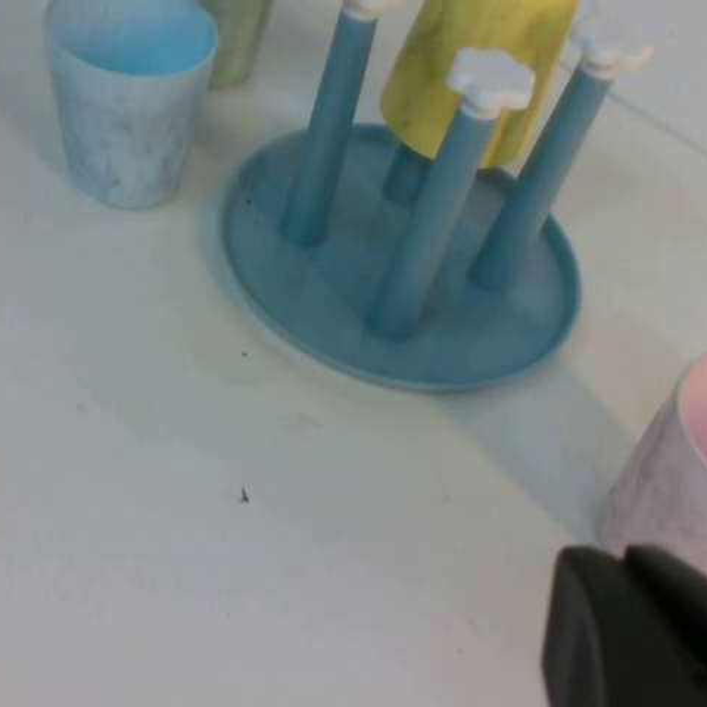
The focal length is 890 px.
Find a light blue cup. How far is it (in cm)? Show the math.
Location: (128, 59)
Opposite edges: (56, 104), (201, 104)
Size in pixels = 201 - 56 = 145 px
True size ≈ 6.6 cm
Distance = focal length * true size / size in pixels = 890 * 6.6 / 145 = 40.5 cm
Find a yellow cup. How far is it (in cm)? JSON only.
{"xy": [525, 28], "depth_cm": 38.2}
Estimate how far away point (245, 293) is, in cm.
42.6
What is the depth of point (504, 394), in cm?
42.2
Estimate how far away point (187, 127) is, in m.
0.425
